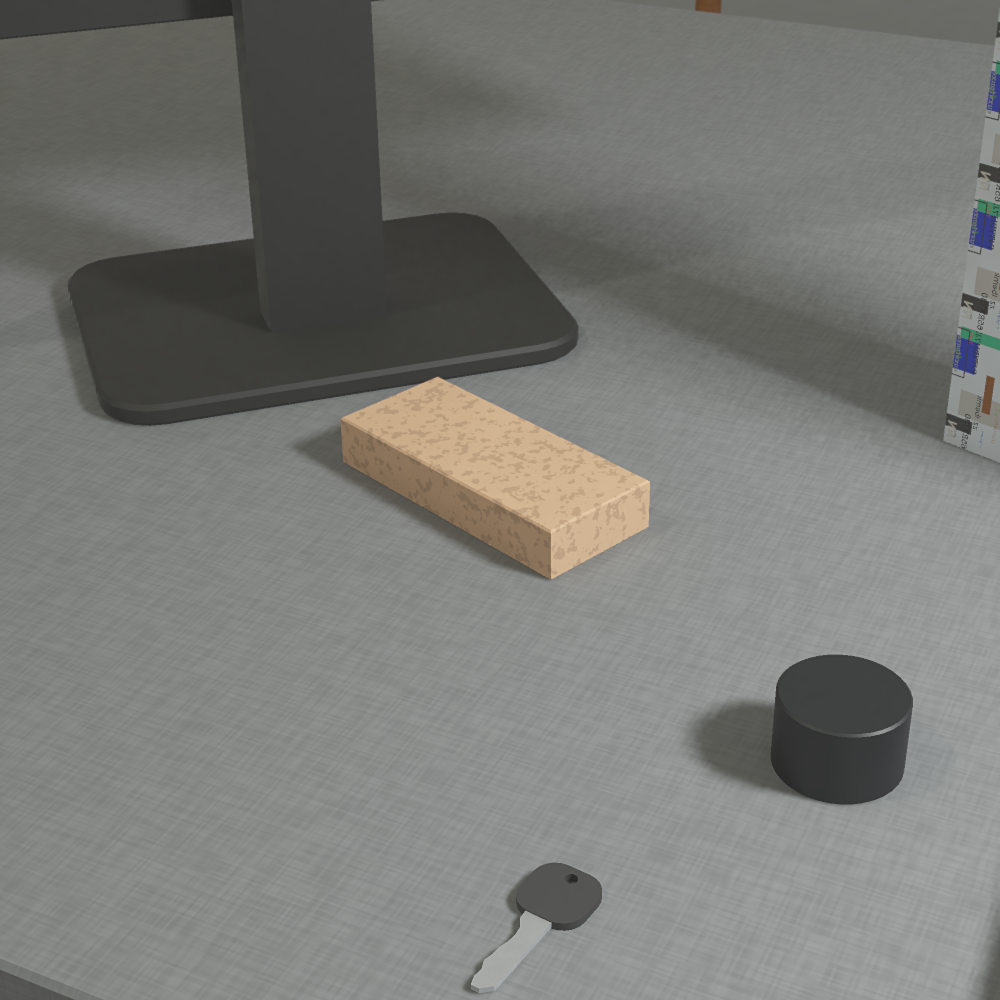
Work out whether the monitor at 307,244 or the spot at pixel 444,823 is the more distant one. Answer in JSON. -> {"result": "monitor at 307,244"}
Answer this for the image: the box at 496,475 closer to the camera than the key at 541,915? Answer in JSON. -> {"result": false}
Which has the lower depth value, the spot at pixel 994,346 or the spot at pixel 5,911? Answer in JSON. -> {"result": "spot at pixel 5,911"}
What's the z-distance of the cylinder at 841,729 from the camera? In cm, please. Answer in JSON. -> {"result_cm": 53.2}
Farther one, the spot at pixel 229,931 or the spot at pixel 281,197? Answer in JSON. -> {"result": "spot at pixel 281,197"}
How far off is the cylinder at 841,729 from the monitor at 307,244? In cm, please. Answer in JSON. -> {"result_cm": 37.3}
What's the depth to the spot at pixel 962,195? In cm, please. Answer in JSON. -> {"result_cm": 97.2}
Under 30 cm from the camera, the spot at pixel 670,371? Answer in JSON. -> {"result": false}
